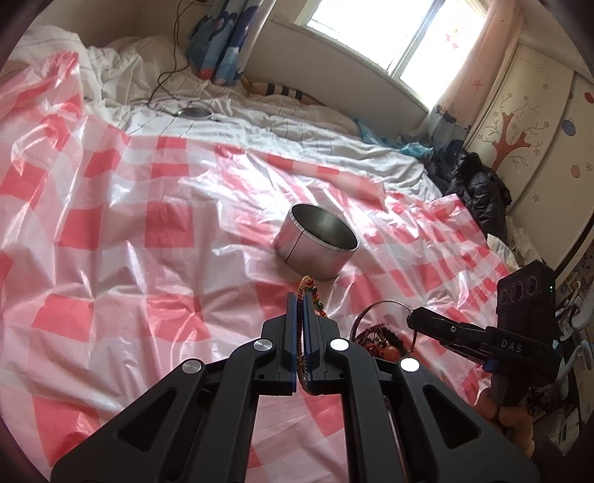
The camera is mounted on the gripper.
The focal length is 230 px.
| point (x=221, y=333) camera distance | 0.176 meters |
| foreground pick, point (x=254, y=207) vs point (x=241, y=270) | Point (x=241, y=270) |
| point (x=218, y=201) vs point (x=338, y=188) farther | Point (x=338, y=188) |
